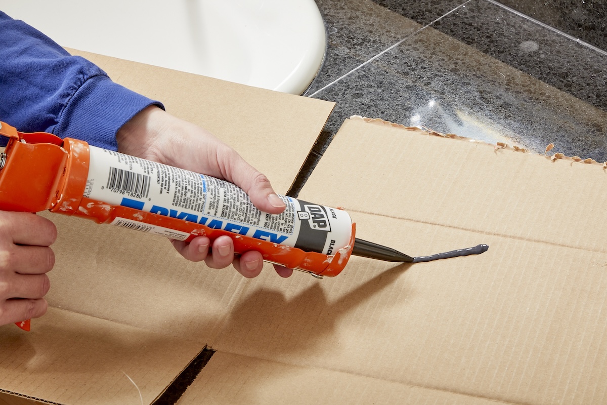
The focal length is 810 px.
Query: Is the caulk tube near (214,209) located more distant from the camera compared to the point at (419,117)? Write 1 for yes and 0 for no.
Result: 0
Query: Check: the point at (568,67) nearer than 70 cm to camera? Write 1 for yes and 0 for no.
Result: 0
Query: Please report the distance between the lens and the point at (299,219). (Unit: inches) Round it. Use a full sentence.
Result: The camera is separated from the point at (299,219) by 25 in.
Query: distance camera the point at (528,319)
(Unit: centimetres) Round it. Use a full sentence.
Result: Relative to the camera, the point at (528,319) sits at a depth of 67 cm.
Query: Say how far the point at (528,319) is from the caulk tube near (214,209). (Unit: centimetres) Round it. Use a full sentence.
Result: Between the point at (528,319) and the caulk tube near (214,209), the distance is 27 cm.
